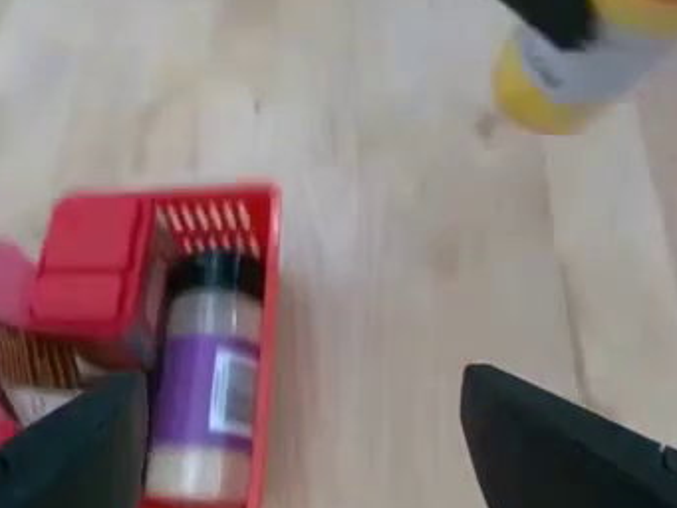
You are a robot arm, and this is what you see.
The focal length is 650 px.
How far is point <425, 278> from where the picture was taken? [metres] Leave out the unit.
0.327

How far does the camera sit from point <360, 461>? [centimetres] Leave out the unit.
29.0

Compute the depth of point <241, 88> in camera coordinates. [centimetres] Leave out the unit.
39.5

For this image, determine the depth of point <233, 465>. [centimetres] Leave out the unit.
25.1

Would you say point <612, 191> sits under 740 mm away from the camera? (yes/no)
yes

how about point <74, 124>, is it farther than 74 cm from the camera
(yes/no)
no

